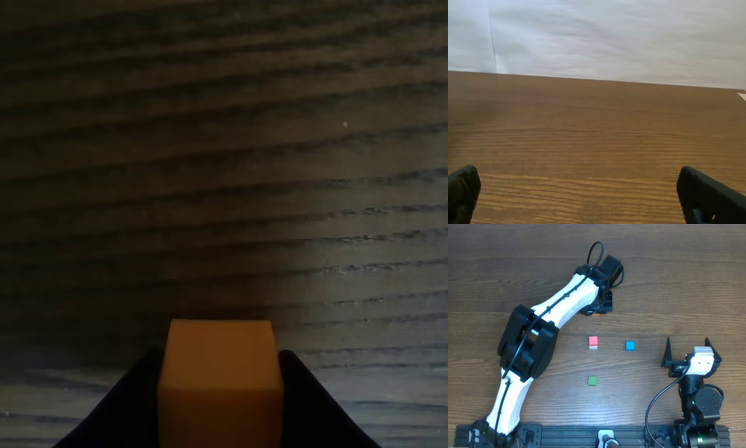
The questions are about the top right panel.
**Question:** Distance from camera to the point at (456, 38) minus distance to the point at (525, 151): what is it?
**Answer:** Approximately 189mm.

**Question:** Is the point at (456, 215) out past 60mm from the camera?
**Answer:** Yes.

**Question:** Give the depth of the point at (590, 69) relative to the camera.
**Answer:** Roughly 625mm from the viewpoint.

